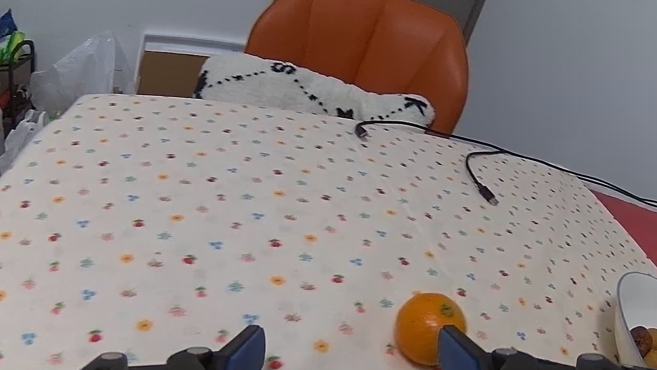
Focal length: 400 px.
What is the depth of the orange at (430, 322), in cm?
20.8
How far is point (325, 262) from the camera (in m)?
0.247
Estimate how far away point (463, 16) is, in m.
1.535
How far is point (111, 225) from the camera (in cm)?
21.0
